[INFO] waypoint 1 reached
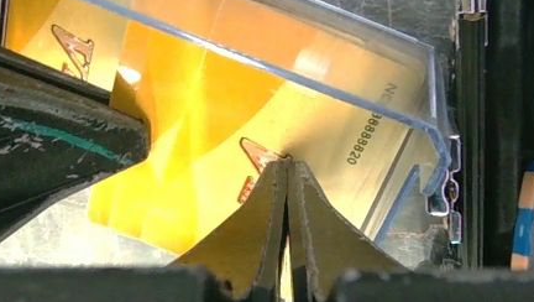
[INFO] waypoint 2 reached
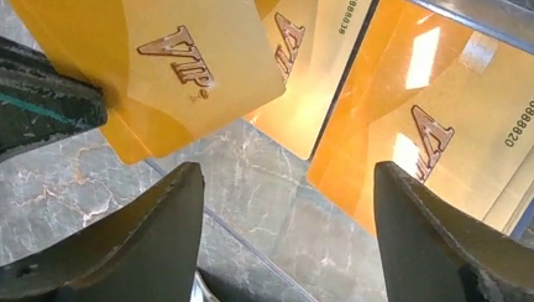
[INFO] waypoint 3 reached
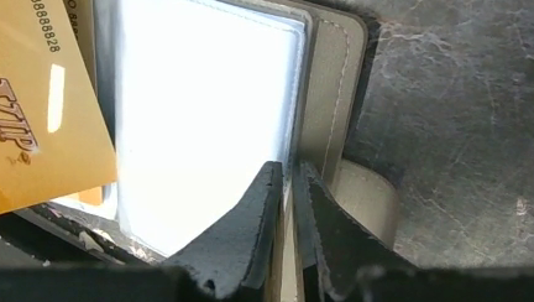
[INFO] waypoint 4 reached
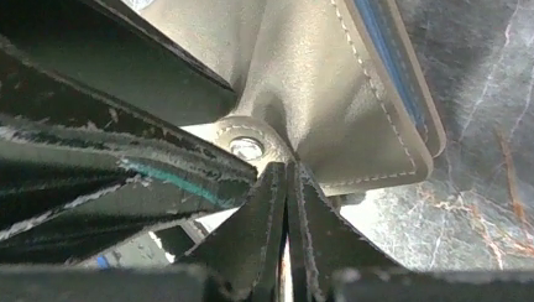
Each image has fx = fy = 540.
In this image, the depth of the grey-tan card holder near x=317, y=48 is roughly one hundred twenty-nine millimetres.
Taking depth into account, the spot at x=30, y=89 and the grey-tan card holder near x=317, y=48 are seventy millimetres apart.
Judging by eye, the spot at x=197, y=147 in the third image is one hundred sixty-five millimetres from the camera.
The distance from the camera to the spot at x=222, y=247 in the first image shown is eighty-eight millimetres.
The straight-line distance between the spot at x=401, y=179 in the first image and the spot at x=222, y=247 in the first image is seventy-seven millimetres.
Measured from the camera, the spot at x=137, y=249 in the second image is ninety-one millimetres away.
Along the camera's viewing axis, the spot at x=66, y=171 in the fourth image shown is one hundred six millimetres out.
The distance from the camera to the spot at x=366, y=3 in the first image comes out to one hundred forty-eight millimetres.
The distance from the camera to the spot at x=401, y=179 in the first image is one hundred fifty millimetres.
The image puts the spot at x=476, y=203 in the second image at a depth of one hundred sixty-four millimetres.
